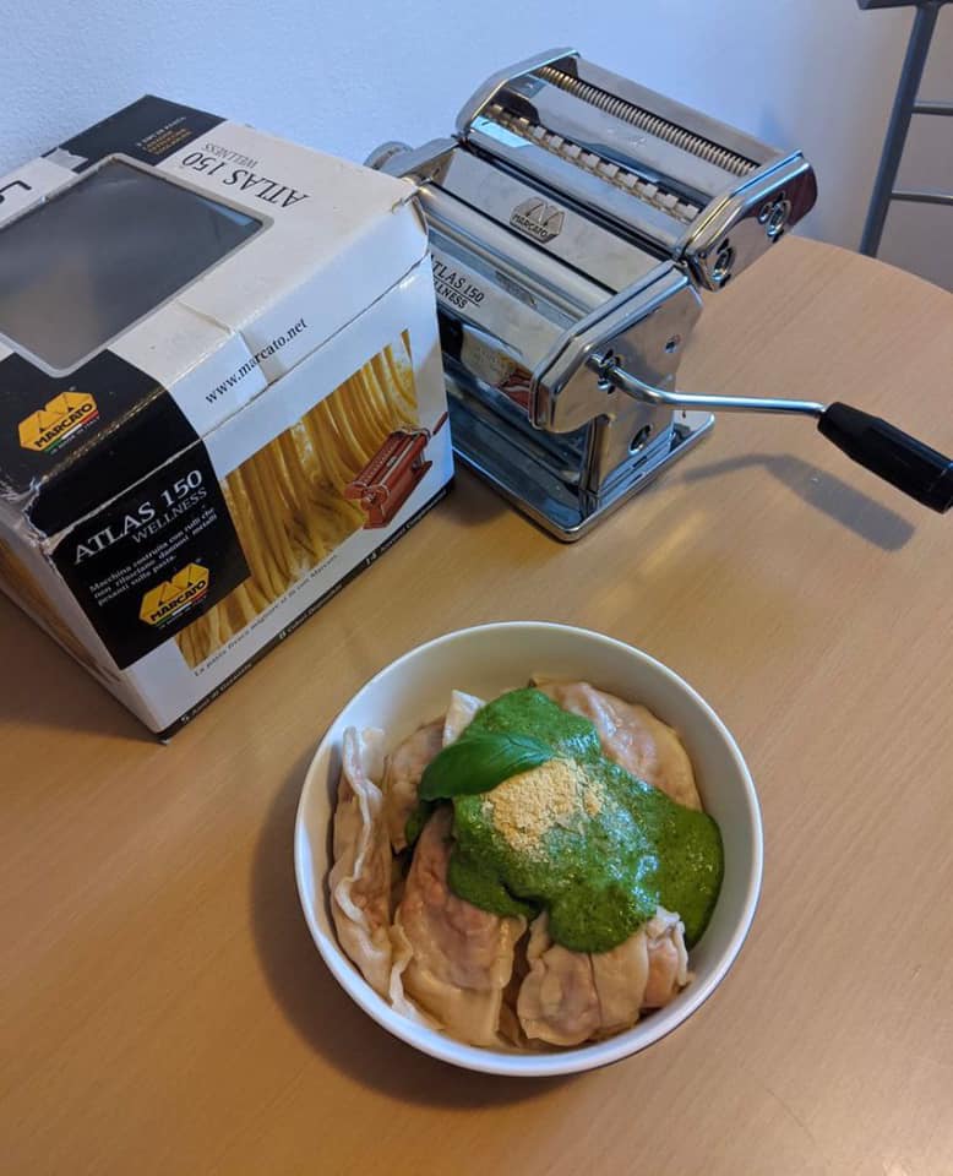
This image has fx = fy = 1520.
Q1. What's the minimum gripper opening that fits around the white ceramic bowl?
[A] 10.9 centimetres
[B] 6.8 centimetres
[C] 17.5 centimetres
A1. C

Q2. The dumpling at (363, 859), length end to end?
[A] 20.5 centimetres
[B] 4.7 centimetres
[C] 9.8 centimetres
[D] 2.3 centimetres
A2. C

